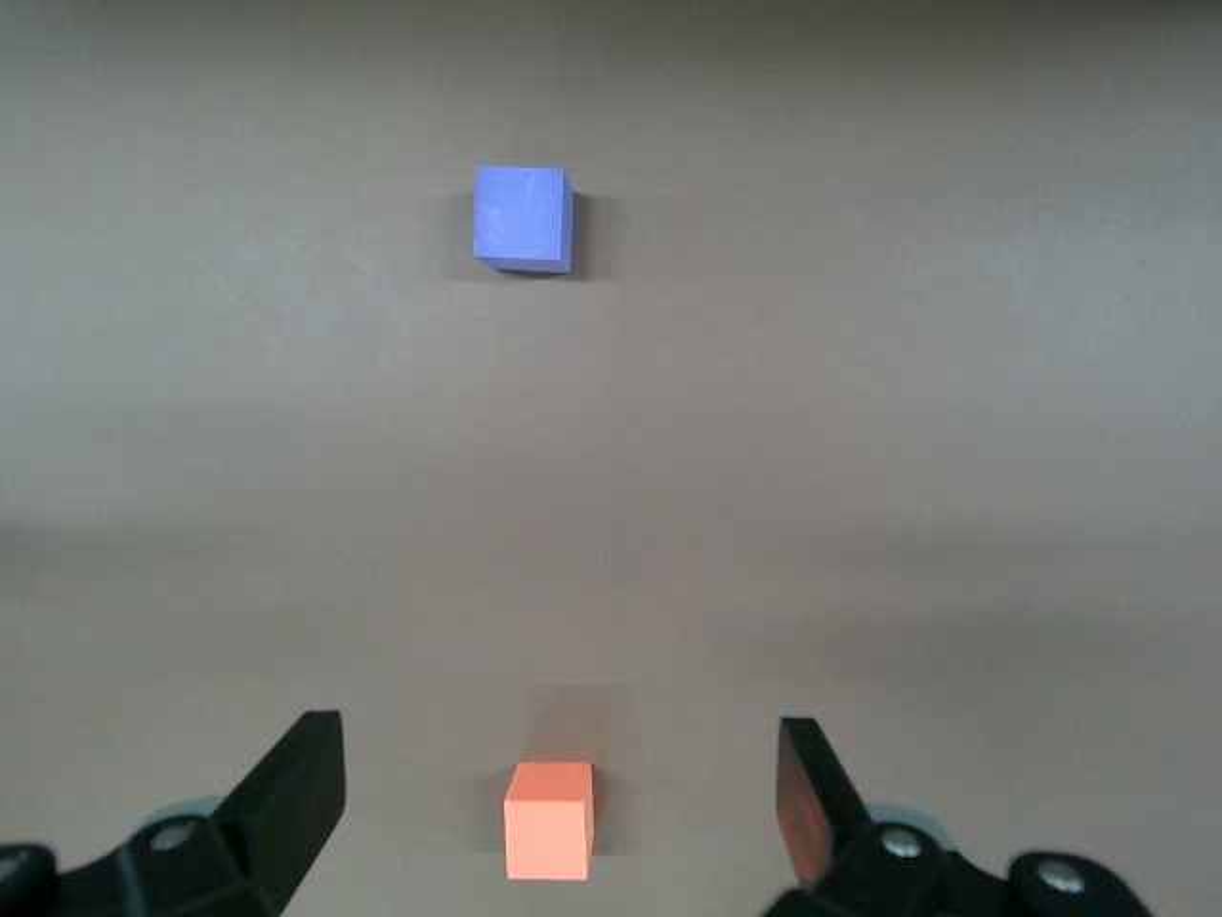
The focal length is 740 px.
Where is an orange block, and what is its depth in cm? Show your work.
Position in the image: (548, 820)
Edges: (505, 821), (594, 821)
Size in the image = 594 - 505 = 89 px
Physical size ≈ 6.7 cm
Depth = focal length · physical size / size in the image = 740 · 6.7 / 89 = 55.7 cm
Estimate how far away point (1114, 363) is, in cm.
54.1
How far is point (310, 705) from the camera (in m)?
0.60
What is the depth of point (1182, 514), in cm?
55.1
